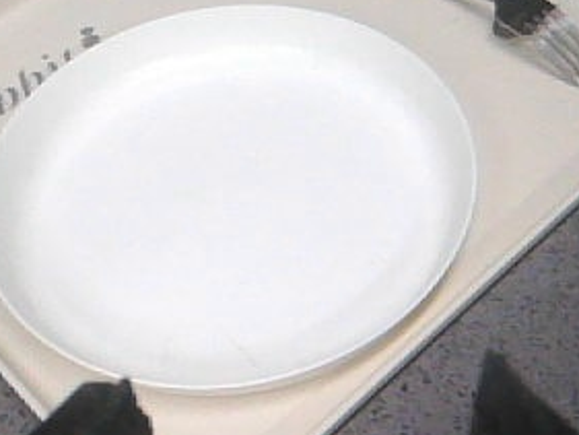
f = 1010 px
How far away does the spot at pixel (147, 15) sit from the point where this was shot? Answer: around 46.5 cm
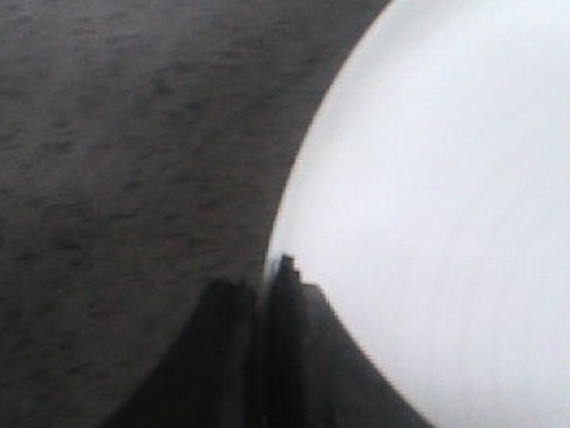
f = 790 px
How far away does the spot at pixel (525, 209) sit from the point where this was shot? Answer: around 17.2 cm
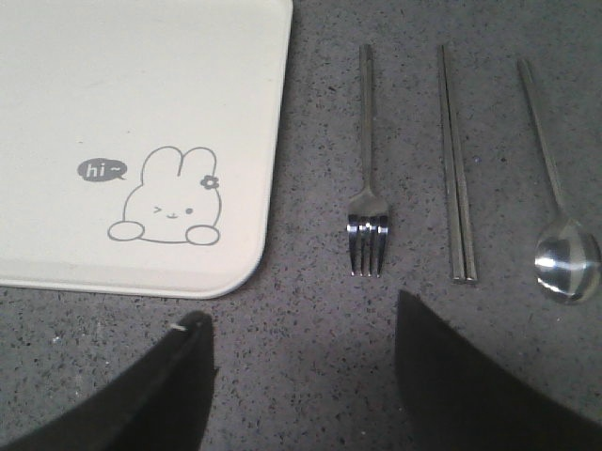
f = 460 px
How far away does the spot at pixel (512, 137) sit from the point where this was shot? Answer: around 31.1 cm
